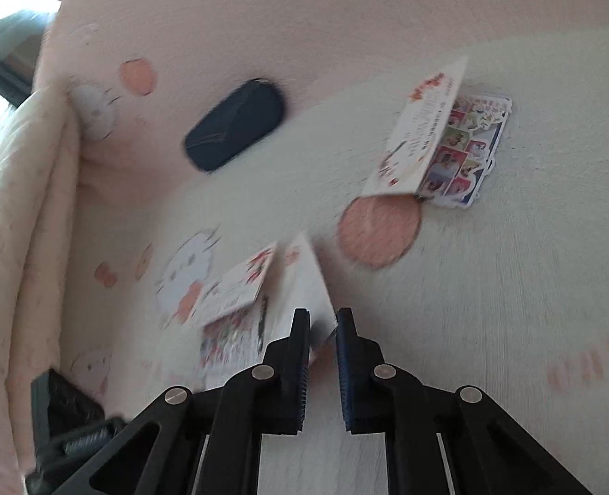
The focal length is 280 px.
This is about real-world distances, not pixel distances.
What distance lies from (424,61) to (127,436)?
29.8 centimetres

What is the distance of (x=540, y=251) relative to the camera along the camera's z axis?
95 mm

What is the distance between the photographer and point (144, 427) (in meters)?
0.052

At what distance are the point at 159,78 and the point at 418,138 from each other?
0.340 meters

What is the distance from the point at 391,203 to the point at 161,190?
17.86 inches

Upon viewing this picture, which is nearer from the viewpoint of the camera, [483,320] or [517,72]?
[483,320]

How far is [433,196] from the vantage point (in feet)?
0.472

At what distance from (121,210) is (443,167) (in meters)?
0.587

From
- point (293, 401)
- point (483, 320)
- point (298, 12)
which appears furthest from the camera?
point (298, 12)

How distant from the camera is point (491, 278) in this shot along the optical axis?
0.108m

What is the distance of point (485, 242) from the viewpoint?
11.6cm

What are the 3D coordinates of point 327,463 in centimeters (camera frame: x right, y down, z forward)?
(1.0, 11.3, 11.7)

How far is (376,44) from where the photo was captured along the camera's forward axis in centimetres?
20.8

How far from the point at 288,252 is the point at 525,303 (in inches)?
5.61

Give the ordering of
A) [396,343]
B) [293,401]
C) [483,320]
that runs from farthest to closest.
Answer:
1. [396,343]
2. [483,320]
3. [293,401]

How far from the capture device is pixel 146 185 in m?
0.486

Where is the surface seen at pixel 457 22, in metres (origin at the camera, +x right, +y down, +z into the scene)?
(0.129, -0.195, 0.161)

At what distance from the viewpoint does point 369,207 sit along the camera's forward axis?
0.558 ft

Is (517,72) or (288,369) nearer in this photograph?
(288,369)

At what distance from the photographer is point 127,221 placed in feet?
1.649

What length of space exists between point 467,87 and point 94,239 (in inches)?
25.42

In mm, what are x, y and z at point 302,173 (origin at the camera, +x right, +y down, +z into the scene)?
(-2, -61, 228)

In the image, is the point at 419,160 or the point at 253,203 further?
the point at 253,203
